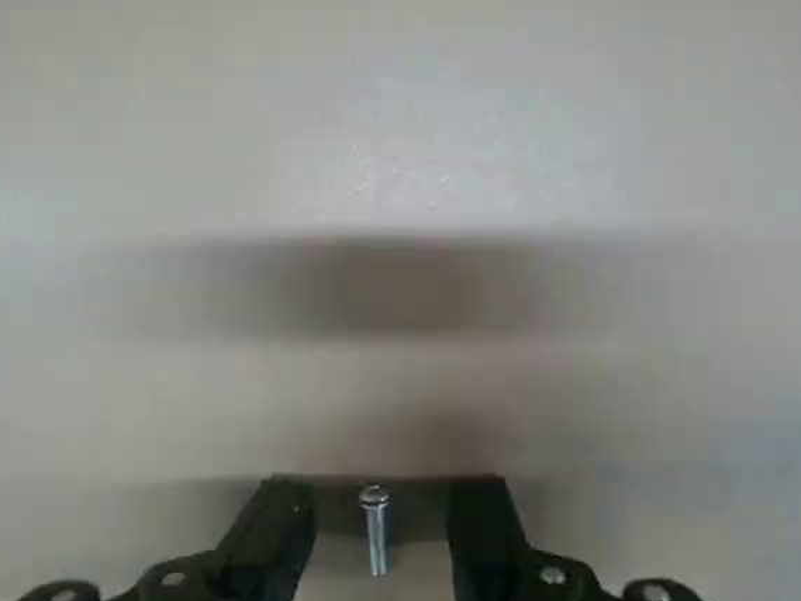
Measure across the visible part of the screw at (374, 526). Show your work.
Physical size ≈ 2.9 cm
Endpoints: (374, 483), (374, 576)
Size in pixels = 576 - 483 = 93 px
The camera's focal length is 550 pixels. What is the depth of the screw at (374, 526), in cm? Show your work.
Distance from the camera = focal length × physical size / size in pixels = 550 × 2.9 / 93 = 17.2 cm
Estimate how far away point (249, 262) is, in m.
0.153
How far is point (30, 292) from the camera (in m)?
0.155
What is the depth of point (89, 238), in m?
0.153
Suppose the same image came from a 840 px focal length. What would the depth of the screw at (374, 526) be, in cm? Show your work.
Distance from the camera = focal length × physical size / size in pixels = 840 × 2.9 / 93 = 26.2 cm
